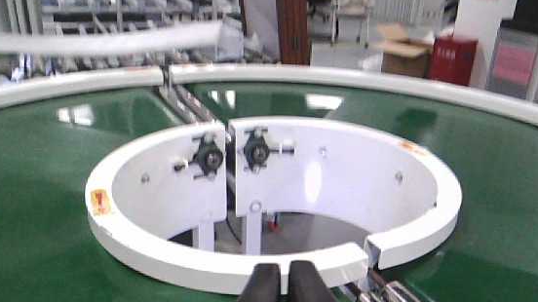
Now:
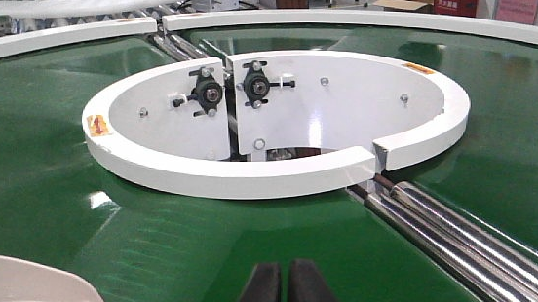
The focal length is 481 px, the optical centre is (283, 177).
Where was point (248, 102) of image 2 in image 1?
[247, 167]
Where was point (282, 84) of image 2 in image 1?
[281, 151]
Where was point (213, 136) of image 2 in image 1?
[212, 199]
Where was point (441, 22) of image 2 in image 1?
[437, 91]
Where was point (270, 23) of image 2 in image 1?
[273, 79]
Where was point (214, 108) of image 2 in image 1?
[214, 172]
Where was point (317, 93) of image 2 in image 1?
[315, 160]
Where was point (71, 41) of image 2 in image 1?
[78, 91]
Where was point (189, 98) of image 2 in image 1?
[190, 163]
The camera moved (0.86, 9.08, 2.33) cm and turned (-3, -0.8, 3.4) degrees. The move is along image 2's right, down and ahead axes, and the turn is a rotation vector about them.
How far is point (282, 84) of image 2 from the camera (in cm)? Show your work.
In image 1: (281, 151)
Lens distortion: small
Without the rotation = (281, 151) rotated by (3, 0.8, -3.4) degrees = (285, 126)
Parallax in y = 126 − 84 = 42 px
Pixels from centre = 126 − 177 = -51 px
Depth = (focal length × move down − pixels from centre × move ahead) ÷ parallax = (481 × 9.08 − (-51) × 2.33) ÷ 42 = (4367.48 − (-118.83)) ÷ 42 = 4486.31 ÷ 42 = 106.8 cm
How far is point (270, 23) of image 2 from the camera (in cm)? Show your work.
In image 1: (273, 79)
Lens distortion: small
Without the rotation = (273, 79) rotated by (3, 0.8, -3.4) degrees = (273, 53)
Parallax in y = 53 − 23 = 30 px
Pixels from centre = 53 − 177 = -124 px
Depth = (focal length × move down − pixels from centre × move ahead) ÷ parallax = (481 × 9.08 − (-124) × 2.33) ÷ 30 = (4367.48 − (-288.92)) ÷ 30 = 4656.4 ÷ 30 = 155.2 cm
